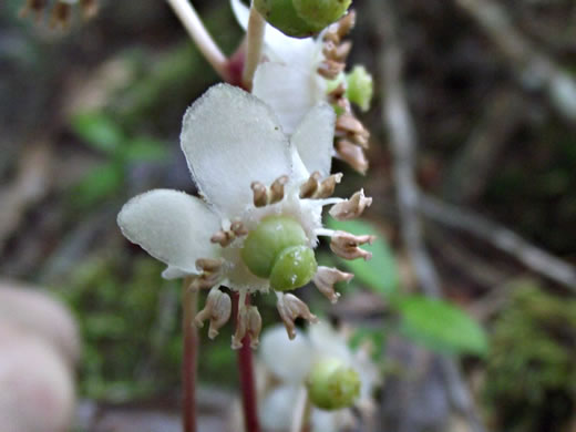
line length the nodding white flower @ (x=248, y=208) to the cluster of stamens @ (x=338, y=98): 0.011m
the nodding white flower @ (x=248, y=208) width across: 0.014m
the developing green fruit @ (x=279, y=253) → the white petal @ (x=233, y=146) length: 0.007m
